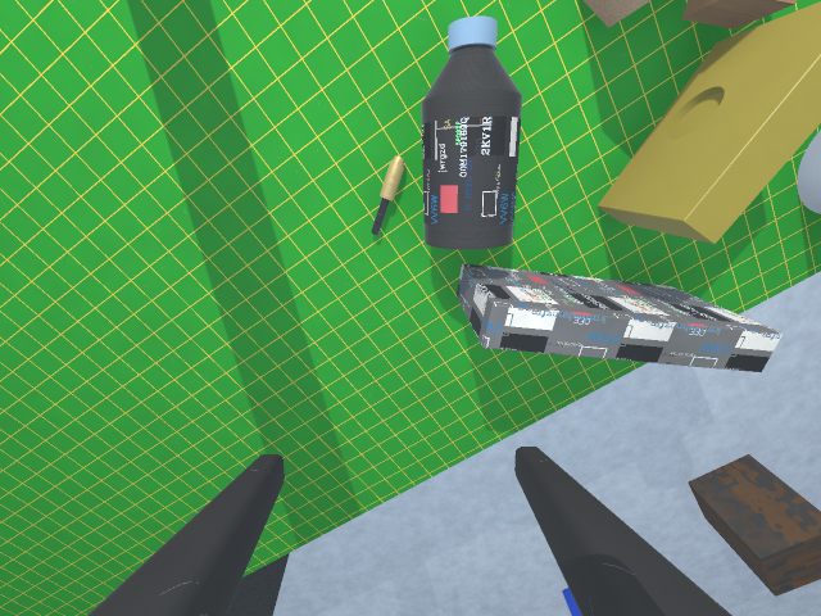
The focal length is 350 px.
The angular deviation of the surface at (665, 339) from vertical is 90°.
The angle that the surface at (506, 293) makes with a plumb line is 0°.
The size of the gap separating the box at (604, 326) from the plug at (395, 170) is 76 millimetres.
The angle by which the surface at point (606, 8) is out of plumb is 0°.
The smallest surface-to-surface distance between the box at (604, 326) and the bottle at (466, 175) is 26 millimetres.
